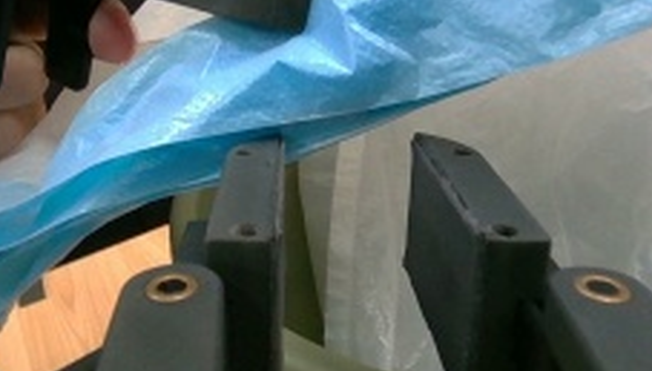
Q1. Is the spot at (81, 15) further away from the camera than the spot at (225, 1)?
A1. Yes.

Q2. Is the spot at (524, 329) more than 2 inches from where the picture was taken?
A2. Yes.

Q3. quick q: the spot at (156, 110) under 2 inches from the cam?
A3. No.

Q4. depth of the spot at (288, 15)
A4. Estimated at 5.9 inches.

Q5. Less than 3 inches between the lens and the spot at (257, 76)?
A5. No.

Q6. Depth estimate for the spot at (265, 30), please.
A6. That's 6.0 inches.

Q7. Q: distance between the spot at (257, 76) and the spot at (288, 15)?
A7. Best guess: 0.7 inches.

